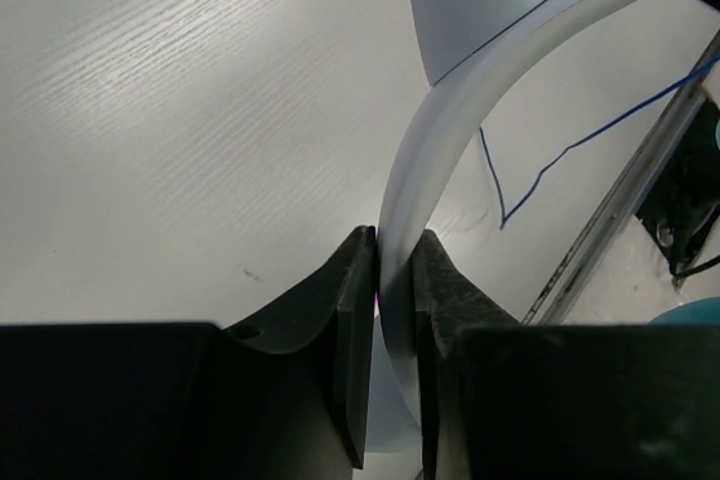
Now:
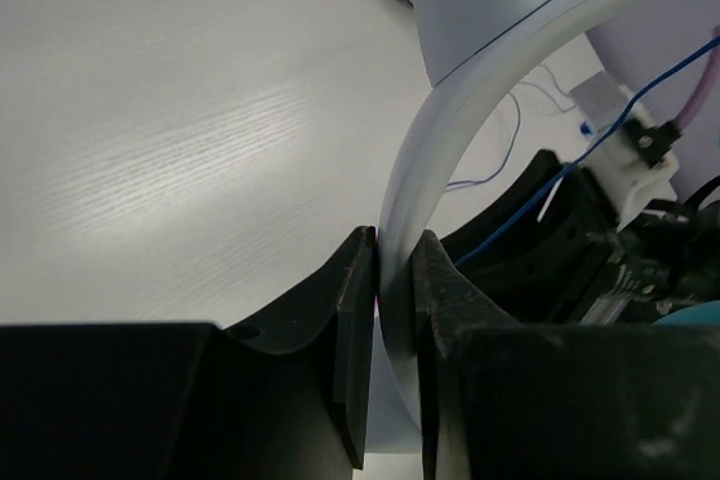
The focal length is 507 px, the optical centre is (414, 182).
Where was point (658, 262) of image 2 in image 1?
moved
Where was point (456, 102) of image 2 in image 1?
moved
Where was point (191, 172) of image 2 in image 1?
[118, 32]
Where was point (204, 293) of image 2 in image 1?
[174, 191]
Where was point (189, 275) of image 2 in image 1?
[148, 172]
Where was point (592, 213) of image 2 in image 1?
moved
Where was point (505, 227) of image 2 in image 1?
moved
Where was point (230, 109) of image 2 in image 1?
out of view
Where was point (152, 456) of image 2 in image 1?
on the gripper
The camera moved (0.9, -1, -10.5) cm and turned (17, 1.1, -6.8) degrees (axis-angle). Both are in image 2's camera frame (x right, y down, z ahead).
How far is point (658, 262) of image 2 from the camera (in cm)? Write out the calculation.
Match in image 1: it moved, so can't triangulate
Depth: about 29.9 cm
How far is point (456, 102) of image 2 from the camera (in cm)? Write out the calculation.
Match in image 1: it moved, so can't triangulate
Depth: about 11.9 cm
